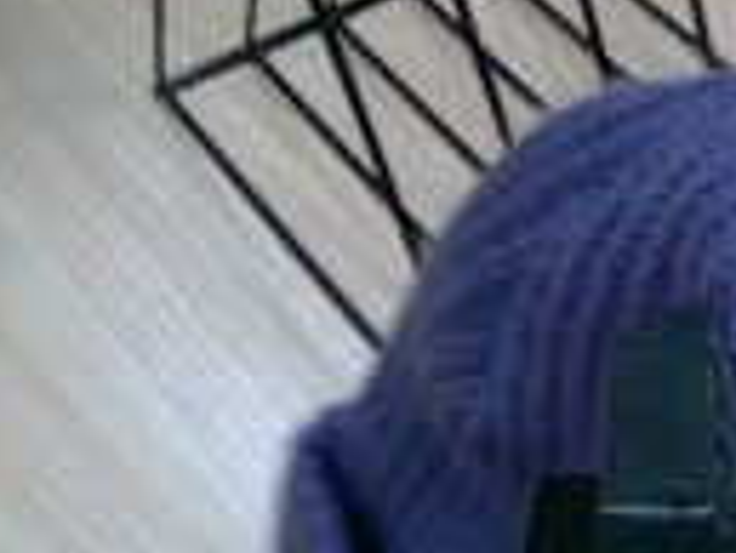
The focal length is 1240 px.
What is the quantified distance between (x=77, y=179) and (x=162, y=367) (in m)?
0.081

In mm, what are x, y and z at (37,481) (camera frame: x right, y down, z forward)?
(-81, 53, 345)

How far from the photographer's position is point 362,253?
381 mm

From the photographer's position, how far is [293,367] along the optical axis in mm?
358

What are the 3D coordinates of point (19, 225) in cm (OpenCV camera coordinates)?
(-9.9, -1.5, 40.5)

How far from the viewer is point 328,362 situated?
35.7cm

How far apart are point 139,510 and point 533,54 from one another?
7.87 inches

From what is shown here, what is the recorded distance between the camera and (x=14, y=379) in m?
0.367

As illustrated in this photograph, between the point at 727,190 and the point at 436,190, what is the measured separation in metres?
0.273

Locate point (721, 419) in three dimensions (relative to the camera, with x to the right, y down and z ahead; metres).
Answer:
(0.026, 0.010, 0.088)

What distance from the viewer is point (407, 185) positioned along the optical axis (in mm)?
397

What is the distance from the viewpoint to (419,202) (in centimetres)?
39.2

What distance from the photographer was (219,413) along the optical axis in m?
0.351

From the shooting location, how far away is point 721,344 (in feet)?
0.337

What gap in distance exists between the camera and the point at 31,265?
15.49 inches
